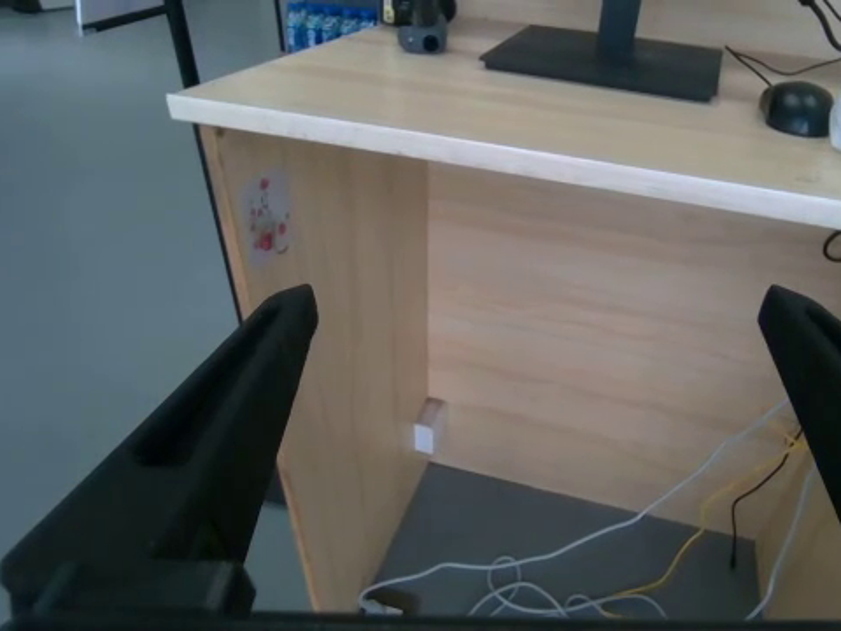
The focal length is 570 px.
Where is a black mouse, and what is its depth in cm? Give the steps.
Position in the image: (794, 104)
Endpoints: (759, 101), (828, 113)
Size in pixels = √((828 - 759)² + (113 - 101)²) = 70 px
True size ≈ 5.3 cm
Distance from the camera = focal length · true size / size in pixels = 570 · 5.3 / 70 = 43.2 cm
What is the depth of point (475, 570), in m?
1.070
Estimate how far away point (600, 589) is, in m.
1.044
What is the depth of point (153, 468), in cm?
7.9
